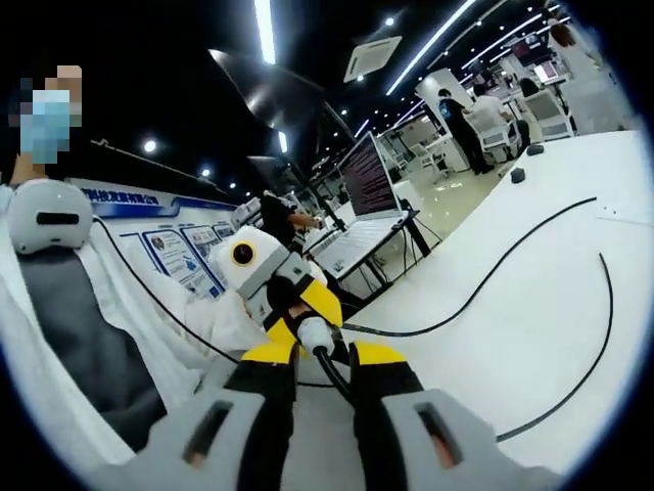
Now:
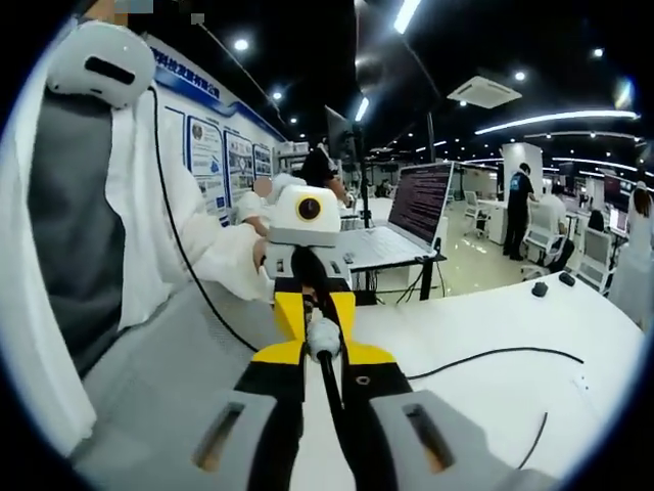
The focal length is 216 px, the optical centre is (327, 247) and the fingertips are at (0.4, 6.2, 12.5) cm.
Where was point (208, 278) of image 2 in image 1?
[228, 350]
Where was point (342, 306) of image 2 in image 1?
[317, 298]
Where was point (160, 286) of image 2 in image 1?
[188, 374]
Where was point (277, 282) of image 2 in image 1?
[265, 324]
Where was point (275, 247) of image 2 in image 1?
[253, 299]
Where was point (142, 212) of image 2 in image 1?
[141, 321]
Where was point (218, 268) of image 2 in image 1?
[229, 338]
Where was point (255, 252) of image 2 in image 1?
[246, 310]
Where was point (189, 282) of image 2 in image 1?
[214, 361]
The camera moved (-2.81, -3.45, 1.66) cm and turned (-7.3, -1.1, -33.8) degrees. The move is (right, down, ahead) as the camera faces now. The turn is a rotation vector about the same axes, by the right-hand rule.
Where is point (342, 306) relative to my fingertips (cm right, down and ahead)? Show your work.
Match in image 1: (317, 298)
Lens distortion: small
Without the rotation = (317, 298) rotated by (7.3, 1.1, 33.8) degrees = (303, 259)
Shift in y = 259 - 306 = -47 px
Pixels from centre = 259 - 247 = 12 px
Depth = (focal length × move down - pixels from centre × move ahead) / shift = (216 × (-3.45) - 12 × 1.66) / (-47) = (-745.2 - 19.92) / (-47) = -765.12 / (-47) = 16.3 cm
Right of the camera ≈ 1.2 cm
Down from the camera ≈ 4.6 cm
From the fingertips = (right, down, depth) - fingertips = (1.2, 4.6, 16.3) - (0.4, 6.2, 12.5) = (0.8, -1.6, 3.8) cm
Would the fingertips close on that exact spot? no
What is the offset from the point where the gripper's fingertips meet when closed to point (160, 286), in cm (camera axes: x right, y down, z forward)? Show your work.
Match in image 1: (188, 374)
Lens distortion: noticeable, but triangulation still works here
Without the rotation = (188, 374) rotated by (7.3, 1.1, 33.8) degrees = (162, 249)
Shift in y = 249 - 286 = -37 px
Pixels from centre = 249 - 247 = 2 px
Depth = (focal length × move down - pixels from centre × move ahead) / shift = (216 × (-3.45) - 2 × 1.66) / (-37) = (-745.2 - 3.32) / (-37) = -748.52 / (-37) = 20.2 cm
Right of the camera ≈ -20.2 cm
Down from the camera ≈ 4.8 cm
From the fingertips = (right, down, depth) - fingertips = (-20.2, 4.8, 20.2) - (0.4, 6.2, 12.5) = (-20.6, -1.4, 7.7) cm
Would the fingertips close on that exact spot? no
